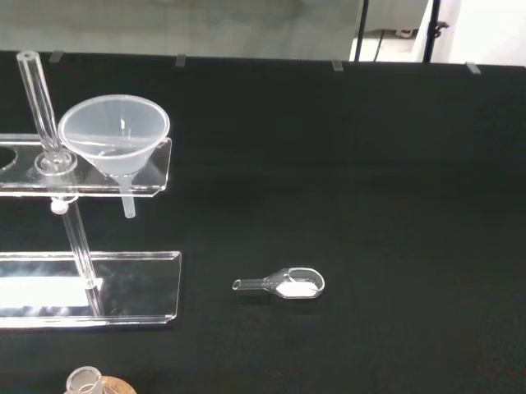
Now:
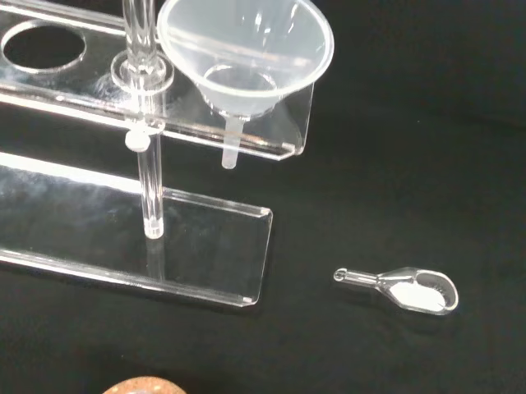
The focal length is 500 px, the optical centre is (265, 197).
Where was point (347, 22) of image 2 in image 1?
[223, 111]
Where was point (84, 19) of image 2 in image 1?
[14, 139]
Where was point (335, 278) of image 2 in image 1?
[233, 288]
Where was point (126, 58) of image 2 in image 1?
[44, 157]
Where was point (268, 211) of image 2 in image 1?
[178, 253]
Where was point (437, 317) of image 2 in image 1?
[312, 300]
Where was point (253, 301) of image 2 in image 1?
[173, 316]
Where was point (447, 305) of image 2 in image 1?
[318, 289]
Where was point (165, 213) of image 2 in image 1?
[96, 270]
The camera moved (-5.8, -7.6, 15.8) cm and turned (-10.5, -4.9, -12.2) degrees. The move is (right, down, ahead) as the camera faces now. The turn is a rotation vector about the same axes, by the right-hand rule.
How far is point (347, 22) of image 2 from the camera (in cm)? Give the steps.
Same point in image 1: (223, 111)
Lens distortion: small
Without the rotation = (223, 111) rotated by (10.5, 4.9, 12.2) degrees = (295, 11)
Shift in x = 295 - 347 = -52 px
Pixels from centre = 295 - 265 = 30 px
Depth = (focal length * move right - pixels from centre * move ahead) / shift = (500 * (-5.8) - 30 * 15.8) / (-52) = (-2900 - 474) / (-52) = -3374 / (-52) = 64.9 cm
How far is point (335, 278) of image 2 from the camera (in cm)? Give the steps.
Same point in image 1: (233, 288)
Lens distortion: small
Without the rotation = (233, 288) rotated by (10.5, 4.9, 12.2) degrees = (267, 192)
Shift in y = 192 - 278 = -86 px
Pixels from centre = 192 - 197 = -5 px
Depth = (focal length * move down - pixels from centre * move ahead) / shift = (500 * (-7.6) - (-5) * 15.8) / (-86) = (-3800 - (-79)) / (-86) = -3721 / (-86) = 43.3 cm
